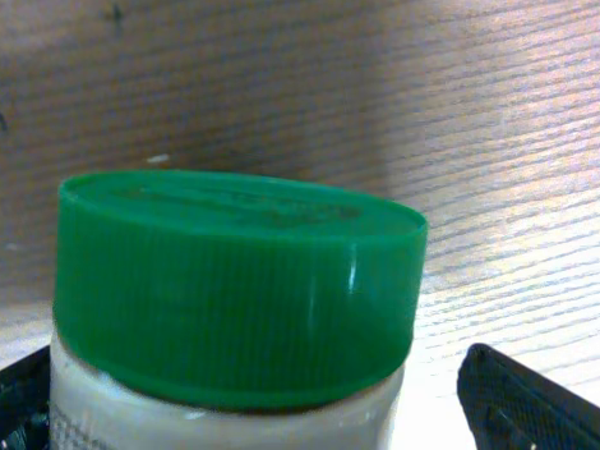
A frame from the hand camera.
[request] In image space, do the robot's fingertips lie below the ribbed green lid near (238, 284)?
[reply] Yes.
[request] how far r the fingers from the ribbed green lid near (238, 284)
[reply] Around 3.8 cm to the ribbed green lid near (238, 284).
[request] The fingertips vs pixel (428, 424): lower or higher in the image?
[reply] In the image, the fingertips appear higher than pixel (428, 424).
